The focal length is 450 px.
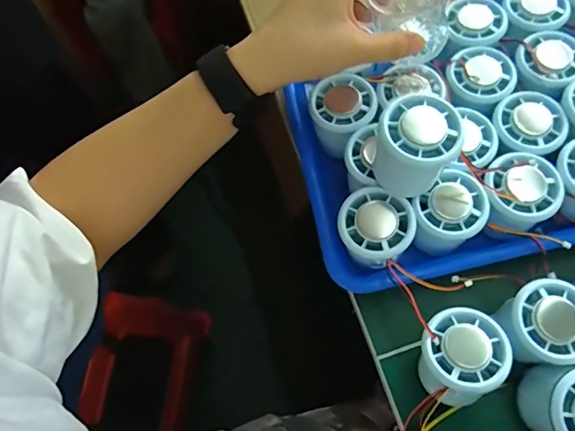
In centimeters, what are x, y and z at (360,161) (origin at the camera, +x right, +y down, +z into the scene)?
(5.9, -4.4, 36.1)

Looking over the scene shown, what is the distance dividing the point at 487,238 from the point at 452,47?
0.169m

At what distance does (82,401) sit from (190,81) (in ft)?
1.678

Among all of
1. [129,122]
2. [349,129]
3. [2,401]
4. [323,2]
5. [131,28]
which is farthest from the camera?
[131,28]

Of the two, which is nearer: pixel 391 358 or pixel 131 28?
pixel 391 358

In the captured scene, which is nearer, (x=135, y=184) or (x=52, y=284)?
(x=52, y=284)

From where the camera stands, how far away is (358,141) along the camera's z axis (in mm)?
366

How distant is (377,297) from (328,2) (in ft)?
0.734

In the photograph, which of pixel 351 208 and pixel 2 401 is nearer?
pixel 2 401

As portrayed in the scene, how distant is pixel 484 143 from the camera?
0.352m

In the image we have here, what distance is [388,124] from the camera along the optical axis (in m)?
0.299

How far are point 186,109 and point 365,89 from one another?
151 mm

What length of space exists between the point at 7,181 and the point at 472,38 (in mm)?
391

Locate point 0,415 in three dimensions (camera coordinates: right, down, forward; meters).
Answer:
(-0.153, 0.107, 0.249)

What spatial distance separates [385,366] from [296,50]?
0.247 meters

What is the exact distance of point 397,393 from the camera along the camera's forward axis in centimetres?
34.4

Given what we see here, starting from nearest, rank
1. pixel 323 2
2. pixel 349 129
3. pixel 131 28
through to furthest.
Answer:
1. pixel 323 2
2. pixel 349 129
3. pixel 131 28

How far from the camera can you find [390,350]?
358 millimetres

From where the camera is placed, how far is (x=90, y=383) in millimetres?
644

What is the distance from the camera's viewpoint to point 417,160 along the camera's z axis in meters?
0.291

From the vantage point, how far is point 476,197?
33.7cm

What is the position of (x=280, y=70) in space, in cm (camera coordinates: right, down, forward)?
(-0.4, -10.0, 31.2)

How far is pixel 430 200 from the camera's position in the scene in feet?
1.117
